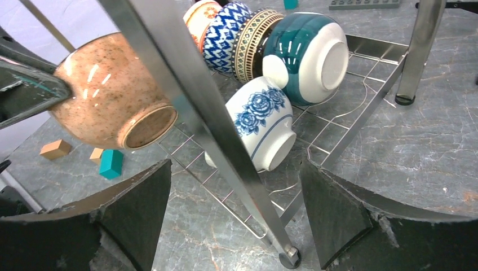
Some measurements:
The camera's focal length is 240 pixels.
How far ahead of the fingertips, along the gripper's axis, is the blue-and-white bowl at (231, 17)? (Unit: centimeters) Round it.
27 centimeters
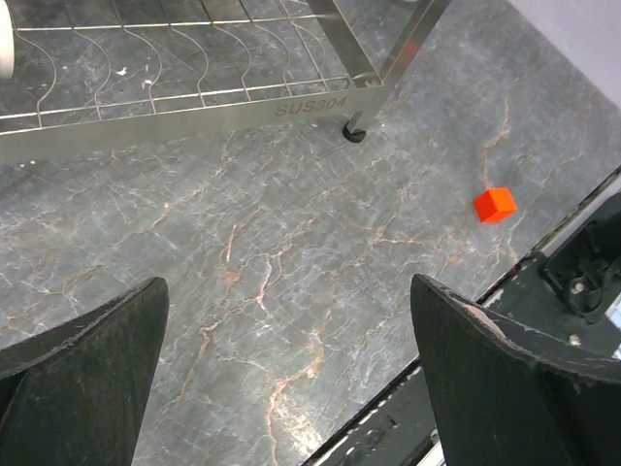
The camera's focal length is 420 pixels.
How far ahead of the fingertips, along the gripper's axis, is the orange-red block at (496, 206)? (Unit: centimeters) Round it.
20 centimeters
